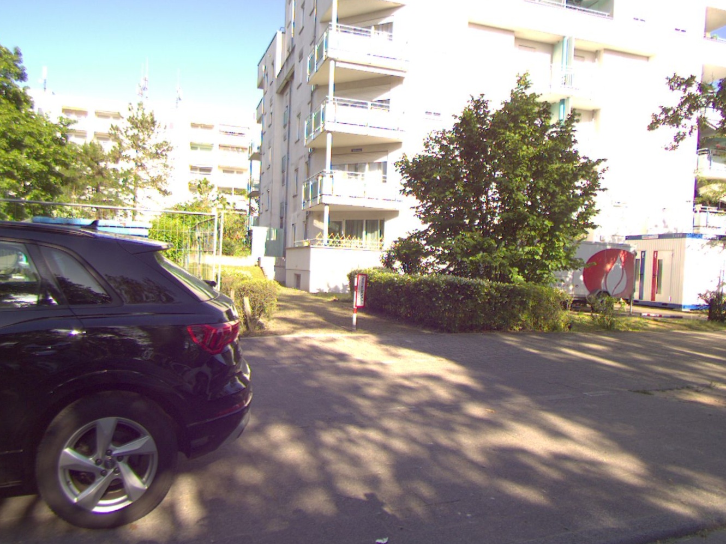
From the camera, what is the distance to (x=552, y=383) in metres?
6.68

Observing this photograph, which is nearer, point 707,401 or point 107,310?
point 107,310

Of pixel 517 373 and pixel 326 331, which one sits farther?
pixel 326 331

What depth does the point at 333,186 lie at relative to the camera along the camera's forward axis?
69.9ft

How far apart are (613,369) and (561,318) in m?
4.31

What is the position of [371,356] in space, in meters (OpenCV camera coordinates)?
(0.11, 1.13, 7.52)

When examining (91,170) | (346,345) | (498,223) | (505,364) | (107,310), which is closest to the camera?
(107,310)

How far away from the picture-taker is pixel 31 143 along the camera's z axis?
1947 centimetres

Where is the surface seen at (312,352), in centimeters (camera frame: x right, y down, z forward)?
(-72, 110, 757)

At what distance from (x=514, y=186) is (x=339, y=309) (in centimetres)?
485

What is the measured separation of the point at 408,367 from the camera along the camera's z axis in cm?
696

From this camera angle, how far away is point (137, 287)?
292cm

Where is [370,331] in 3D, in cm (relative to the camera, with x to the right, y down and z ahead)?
(13, 102, 956)

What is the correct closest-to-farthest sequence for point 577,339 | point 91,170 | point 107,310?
point 107,310 < point 577,339 < point 91,170

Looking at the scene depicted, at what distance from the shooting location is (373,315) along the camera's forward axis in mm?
12108

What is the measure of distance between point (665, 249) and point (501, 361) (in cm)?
1775

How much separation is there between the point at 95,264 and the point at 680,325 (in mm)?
13836

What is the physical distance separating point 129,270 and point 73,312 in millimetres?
350

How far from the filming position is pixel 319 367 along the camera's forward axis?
6.64m

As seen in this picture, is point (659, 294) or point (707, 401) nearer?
point (707, 401)

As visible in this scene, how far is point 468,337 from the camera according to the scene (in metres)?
9.64

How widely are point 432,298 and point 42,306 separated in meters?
8.48

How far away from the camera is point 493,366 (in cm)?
733
